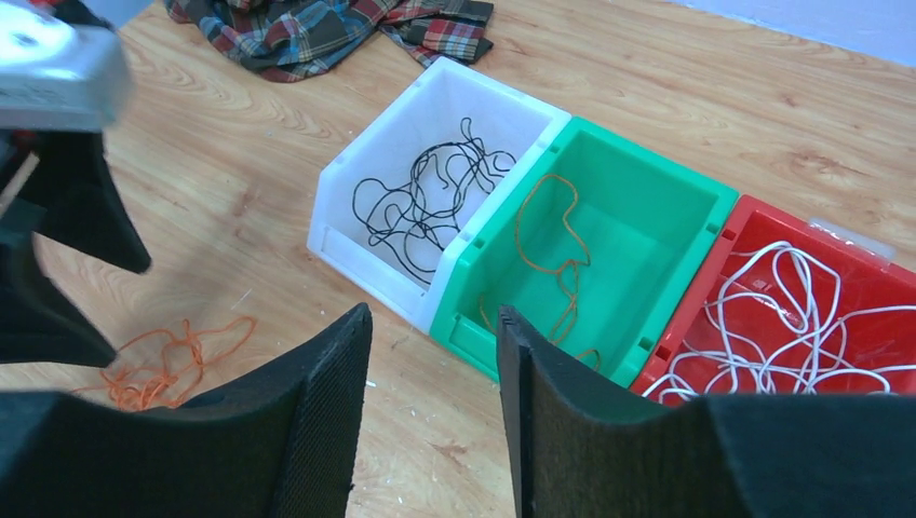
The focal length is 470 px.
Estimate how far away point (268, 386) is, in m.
0.082
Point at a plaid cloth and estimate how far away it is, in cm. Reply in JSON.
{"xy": [287, 38], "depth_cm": 48.8}
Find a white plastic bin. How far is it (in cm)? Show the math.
Location: (516, 123)
Endpoints: (354, 282), (490, 79)
Size in pixels = sqrt((490 - 354)**2 + (282 - 79)**2) = 244 px
Actual size ~ 18.4 cm
Depth = focal length * actual size / size in pixels = 470 * 18.4 / 244 = 35.4 cm
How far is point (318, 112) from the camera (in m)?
0.464
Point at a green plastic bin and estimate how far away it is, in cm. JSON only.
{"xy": [647, 218], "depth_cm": 35.0}
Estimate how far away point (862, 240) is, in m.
0.348
